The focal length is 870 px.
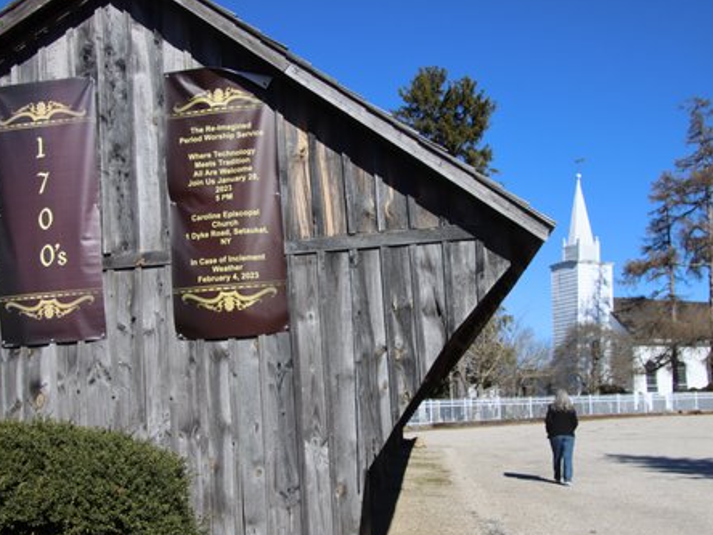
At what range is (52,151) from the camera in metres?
7.62

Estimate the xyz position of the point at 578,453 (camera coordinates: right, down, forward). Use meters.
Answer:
(6.12, 5.13, 23.84)

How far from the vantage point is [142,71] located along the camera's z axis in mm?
7628

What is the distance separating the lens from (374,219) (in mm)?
7173

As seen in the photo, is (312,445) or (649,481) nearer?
(312,445)

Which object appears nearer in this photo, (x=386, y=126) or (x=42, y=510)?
(x=42, y=510)

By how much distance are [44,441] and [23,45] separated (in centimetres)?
387

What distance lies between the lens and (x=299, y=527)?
6.98 meters

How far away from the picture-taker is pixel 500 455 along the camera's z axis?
79.3 ft

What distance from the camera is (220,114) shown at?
7.44 metres

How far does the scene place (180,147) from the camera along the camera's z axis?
7.47m

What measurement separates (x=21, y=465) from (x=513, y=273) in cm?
432

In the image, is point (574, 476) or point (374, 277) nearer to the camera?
point (374, 277)

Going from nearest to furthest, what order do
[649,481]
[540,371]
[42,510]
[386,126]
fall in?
[42,510] → [386,126] → [649,481] → [540,371]

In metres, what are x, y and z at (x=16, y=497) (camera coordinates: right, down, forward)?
(-2.10, 1.42, 5.36)

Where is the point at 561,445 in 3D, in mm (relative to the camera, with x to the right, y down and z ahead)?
(3854, 3356, 16313)

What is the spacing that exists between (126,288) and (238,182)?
1328 millimetres

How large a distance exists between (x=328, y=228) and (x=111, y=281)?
6.35ft

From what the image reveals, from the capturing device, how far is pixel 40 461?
18.4 ft

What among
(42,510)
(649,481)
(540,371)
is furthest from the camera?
(540,371)

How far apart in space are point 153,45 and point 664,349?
62107 mm

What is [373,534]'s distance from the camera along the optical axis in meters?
10.7

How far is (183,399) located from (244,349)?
0.66m
